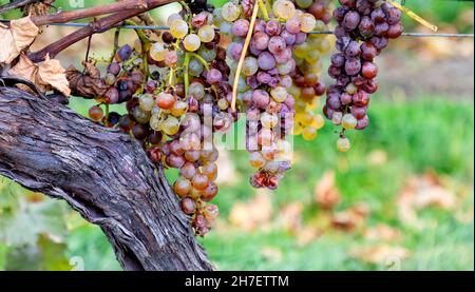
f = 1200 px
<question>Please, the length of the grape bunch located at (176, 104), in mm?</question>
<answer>approximately 189 mm</answer>
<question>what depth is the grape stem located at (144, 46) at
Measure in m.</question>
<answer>approximately 1.086 m</answer>
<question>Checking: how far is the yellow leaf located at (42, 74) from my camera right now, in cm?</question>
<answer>approximately 103.4 cm</answer>
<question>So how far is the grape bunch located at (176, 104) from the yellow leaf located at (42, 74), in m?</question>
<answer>approximately 0.124 m</answer>
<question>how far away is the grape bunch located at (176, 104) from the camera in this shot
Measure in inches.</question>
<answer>approximately 39.6 in</answer>
